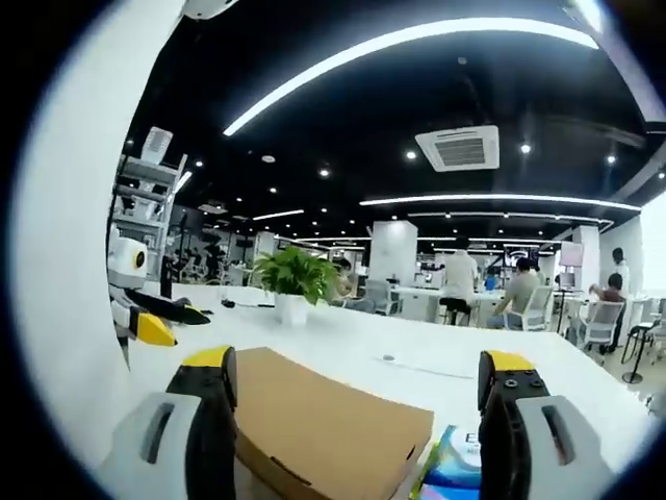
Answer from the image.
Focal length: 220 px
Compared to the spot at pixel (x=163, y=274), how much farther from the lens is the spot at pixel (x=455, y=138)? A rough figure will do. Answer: Approximately 4 feet
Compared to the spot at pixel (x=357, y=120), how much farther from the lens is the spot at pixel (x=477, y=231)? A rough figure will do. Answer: Approximately 10 feet
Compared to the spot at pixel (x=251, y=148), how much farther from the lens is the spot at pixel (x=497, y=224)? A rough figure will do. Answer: Approximately 7 feet
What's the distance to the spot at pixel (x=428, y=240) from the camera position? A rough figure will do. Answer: Approximately 19 feet
